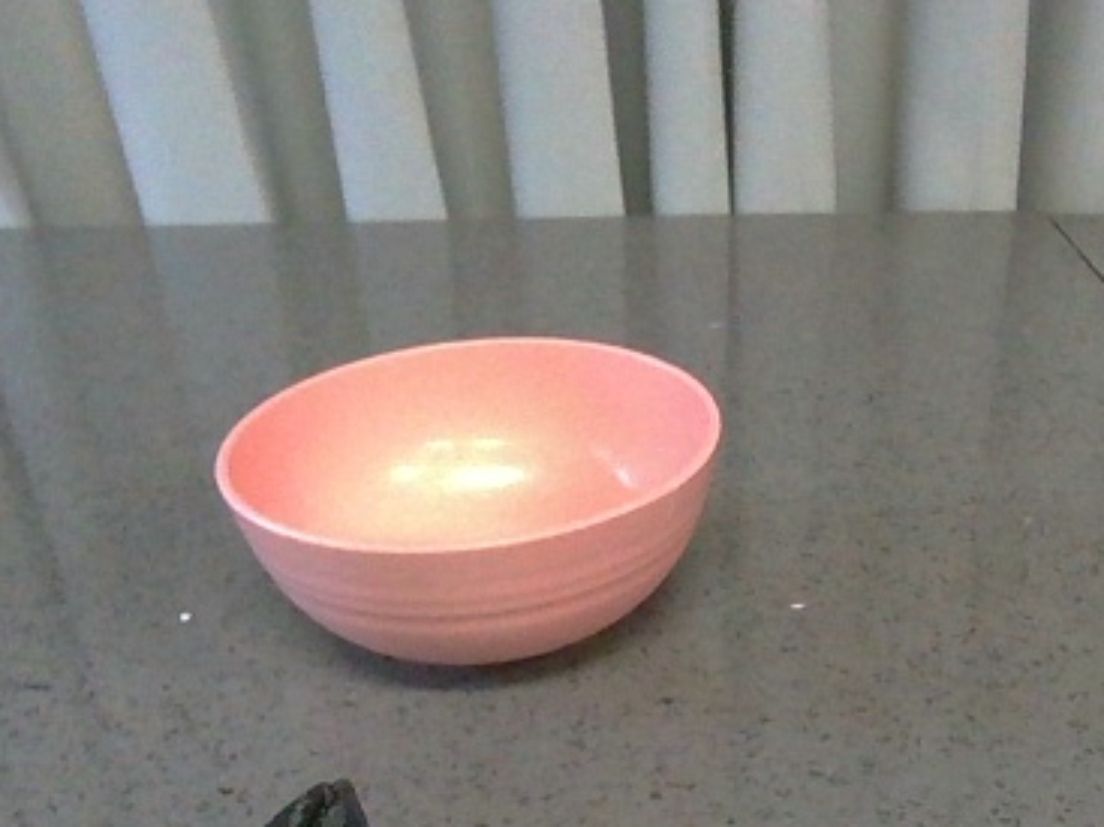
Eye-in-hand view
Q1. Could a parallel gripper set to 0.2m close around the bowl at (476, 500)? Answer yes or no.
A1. yes

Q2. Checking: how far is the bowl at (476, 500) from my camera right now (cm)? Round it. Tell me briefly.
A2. Looking through the camera, the bowl at (476, 500) is about 40cm away.

